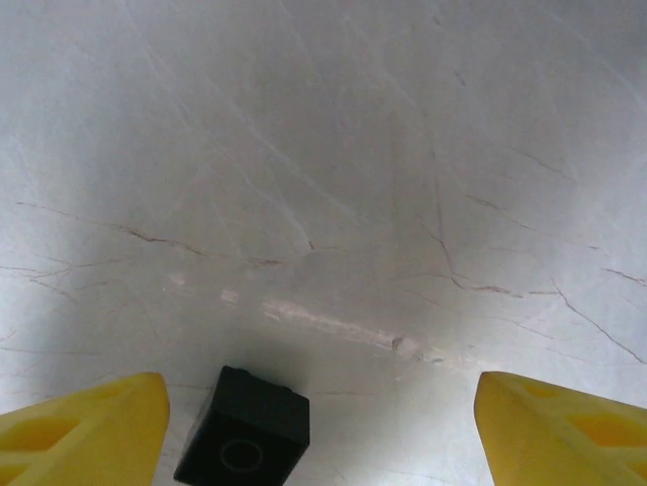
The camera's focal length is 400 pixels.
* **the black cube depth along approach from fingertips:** 0.012 metres
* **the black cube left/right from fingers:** left by 0.021 metres
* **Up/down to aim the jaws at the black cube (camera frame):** down
